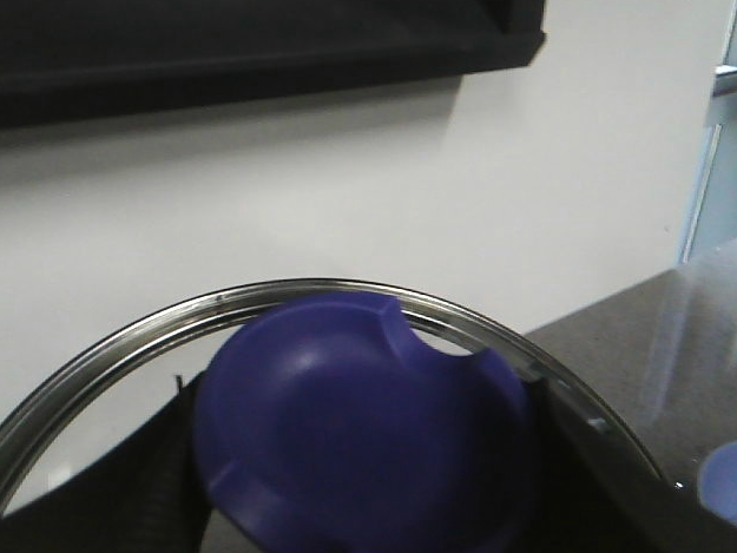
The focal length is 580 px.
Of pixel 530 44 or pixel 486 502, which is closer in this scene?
pixel 486 502

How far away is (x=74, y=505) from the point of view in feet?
0.225

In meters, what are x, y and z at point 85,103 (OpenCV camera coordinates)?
(-0.126, -0.077, 0.260)

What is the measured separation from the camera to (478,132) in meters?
0.490

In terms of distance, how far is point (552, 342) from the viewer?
0.628 m

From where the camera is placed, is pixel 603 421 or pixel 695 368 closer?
pixel 603 421

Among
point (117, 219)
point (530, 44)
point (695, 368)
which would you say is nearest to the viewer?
point (117, 219)

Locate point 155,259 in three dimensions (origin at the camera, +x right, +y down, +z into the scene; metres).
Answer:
(-0.138, -0.011, 0.378)

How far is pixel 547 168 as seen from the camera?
0.558 meters

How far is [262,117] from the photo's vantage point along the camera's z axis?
0.378 metres

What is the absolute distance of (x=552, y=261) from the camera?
2.048ft

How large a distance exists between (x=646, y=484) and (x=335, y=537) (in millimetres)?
42

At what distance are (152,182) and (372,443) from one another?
302mm

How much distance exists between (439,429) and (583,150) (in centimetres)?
53.9

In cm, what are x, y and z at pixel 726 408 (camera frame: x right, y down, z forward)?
(33.2, 12.2, 54.7)

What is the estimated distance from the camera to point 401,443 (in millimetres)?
99

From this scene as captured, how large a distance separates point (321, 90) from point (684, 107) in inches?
19.77

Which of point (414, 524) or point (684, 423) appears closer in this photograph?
point (414, 524)

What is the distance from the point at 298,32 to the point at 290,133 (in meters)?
0.091

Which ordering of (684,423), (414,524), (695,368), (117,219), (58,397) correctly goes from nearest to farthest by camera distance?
(414,524) < (58,397) < (117,219) < (684,423) < (695,368)

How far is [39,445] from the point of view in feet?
0.492

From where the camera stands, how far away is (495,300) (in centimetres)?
59.7

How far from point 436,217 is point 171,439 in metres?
0.433
